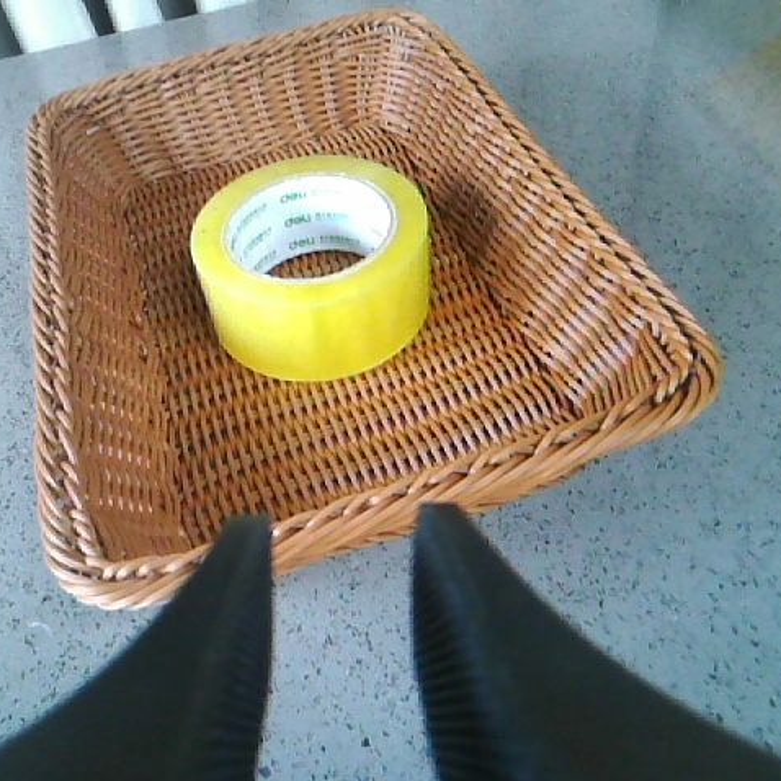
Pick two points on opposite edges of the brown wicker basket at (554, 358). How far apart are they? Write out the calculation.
Actual size ≈ 23.8 cm
Opposite edges: (36, 364), (604, 219)
Apparent size = sqrt((604 - 36)^2 + (364 - 219)^2) = 586 px
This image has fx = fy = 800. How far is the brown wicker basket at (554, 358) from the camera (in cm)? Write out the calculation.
Distance = focal length * actual size / apparent size = 800 * 23.8 / 586 = 32.5 cm
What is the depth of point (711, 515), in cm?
31.3
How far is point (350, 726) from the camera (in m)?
0.28
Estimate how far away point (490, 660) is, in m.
0.07
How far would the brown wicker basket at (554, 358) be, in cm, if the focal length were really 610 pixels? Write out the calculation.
Distance = focal length * actual size / apparent size = 610 * 23.8 / 586 = 24.8 cm
